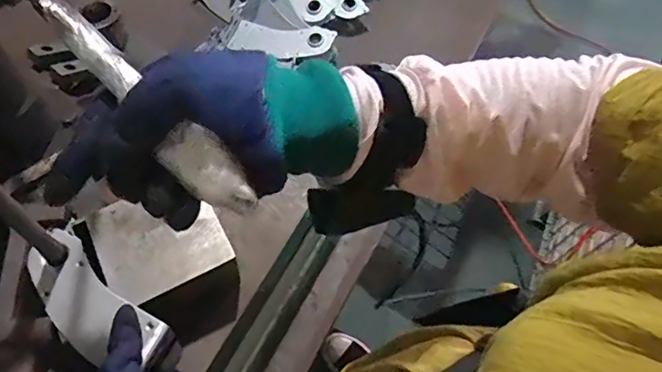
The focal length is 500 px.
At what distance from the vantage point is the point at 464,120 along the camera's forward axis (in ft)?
1.034

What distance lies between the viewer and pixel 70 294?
47.2 cm

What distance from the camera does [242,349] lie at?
573 millimetres

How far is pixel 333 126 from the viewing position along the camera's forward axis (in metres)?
0.283

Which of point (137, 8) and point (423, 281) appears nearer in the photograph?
point (137, 8)

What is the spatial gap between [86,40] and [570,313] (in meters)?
0.282

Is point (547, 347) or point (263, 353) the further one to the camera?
point (263, 353)

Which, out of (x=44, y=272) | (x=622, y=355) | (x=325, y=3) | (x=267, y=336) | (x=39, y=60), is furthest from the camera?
(x=325, y=3)

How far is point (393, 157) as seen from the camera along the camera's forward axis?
0.322 metres

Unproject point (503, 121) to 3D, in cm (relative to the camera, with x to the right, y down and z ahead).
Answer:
(10.3, -4.1, 32.3)

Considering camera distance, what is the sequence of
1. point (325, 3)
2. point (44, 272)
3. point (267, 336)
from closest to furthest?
point (44, 272)
point (267, 336)
point (325, 3)

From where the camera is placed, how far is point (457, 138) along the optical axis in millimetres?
316

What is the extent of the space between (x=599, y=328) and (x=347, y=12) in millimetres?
699

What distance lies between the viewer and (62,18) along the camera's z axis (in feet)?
0.826

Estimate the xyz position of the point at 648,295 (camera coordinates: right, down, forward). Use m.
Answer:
(0.142, 0.048, 0.258)

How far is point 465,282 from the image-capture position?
1384 millimetres

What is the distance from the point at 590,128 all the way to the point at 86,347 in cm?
44.8

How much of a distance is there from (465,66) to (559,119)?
65mm

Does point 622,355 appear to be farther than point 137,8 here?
No

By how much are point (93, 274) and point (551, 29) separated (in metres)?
1.877

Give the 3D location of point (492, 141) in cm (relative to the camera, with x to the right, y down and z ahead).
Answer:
(9.7, -2.9, 32.6)

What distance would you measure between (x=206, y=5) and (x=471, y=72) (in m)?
0.679

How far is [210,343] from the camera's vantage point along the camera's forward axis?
0.555 metres
